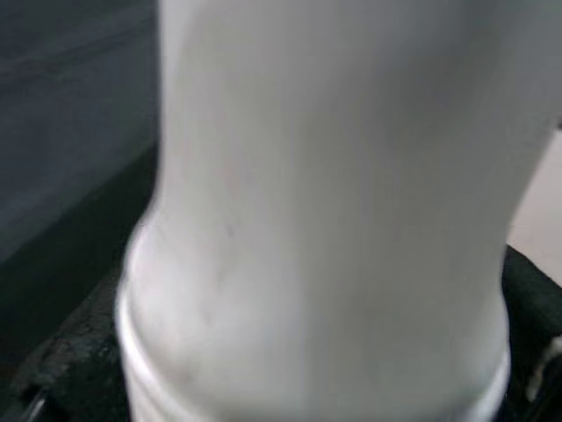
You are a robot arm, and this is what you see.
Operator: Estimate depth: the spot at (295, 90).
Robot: 84 mm.
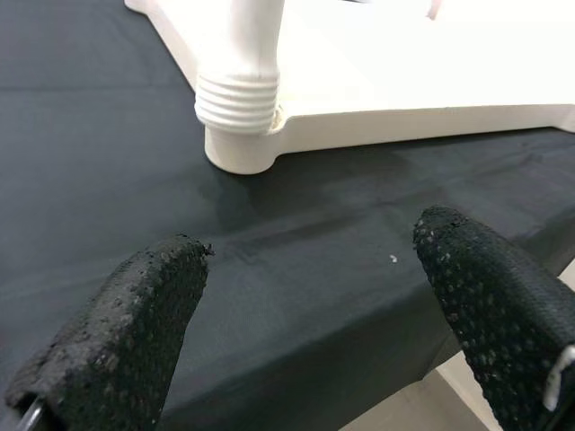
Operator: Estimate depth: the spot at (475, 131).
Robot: 392 mm.
